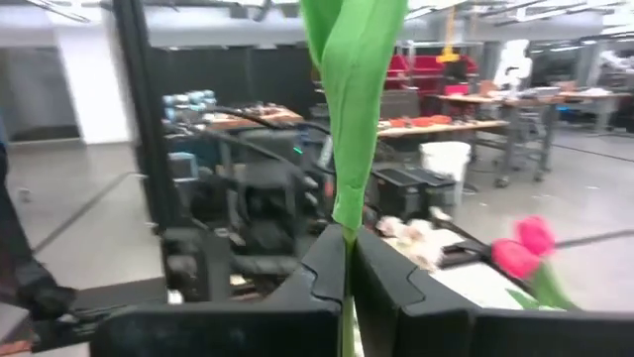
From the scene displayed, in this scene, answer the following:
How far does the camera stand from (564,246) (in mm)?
2397

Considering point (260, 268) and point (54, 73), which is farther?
point (54, 73)

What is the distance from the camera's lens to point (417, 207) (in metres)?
2.421

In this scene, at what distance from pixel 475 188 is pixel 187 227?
3.556 meters

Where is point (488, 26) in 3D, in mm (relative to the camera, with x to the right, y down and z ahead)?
(2531, -2285, 4717)

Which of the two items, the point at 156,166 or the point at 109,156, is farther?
the point at 109,156

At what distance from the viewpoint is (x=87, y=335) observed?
614 mm

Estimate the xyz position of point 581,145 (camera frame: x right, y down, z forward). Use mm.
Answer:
(4057, -535, 4880)

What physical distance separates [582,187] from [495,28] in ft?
8.870

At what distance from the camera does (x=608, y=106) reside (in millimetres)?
5063

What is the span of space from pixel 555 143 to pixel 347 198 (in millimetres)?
6266

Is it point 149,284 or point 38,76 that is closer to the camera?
point 149,284

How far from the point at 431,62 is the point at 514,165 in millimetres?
1810

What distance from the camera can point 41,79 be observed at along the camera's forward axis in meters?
4.394

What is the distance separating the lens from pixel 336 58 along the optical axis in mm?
86

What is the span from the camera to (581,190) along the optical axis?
334.9 cm

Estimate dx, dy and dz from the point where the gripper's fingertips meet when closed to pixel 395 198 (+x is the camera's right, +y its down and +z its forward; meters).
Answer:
(0.575, 0.124, 2.324)

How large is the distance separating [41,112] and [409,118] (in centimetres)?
505.9

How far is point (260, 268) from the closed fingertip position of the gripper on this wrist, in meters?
0.185

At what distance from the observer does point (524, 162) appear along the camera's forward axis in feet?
13.091

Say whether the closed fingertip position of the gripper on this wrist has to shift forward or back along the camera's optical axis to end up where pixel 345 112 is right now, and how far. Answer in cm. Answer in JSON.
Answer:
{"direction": "back", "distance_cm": 2.1}

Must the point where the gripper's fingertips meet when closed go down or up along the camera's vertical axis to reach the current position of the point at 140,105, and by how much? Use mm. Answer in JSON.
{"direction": "up", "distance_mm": 140}

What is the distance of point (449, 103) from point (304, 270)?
4502 mm

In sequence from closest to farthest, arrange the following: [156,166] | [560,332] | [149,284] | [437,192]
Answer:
1. [560,332]
2. [156,166]
3. [149,284]
4. [437,192]

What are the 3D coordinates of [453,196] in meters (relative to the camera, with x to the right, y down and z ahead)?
(1.074, 0.134, 2.548)

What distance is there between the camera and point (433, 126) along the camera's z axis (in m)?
3.326

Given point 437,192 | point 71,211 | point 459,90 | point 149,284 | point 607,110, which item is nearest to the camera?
point 149,284
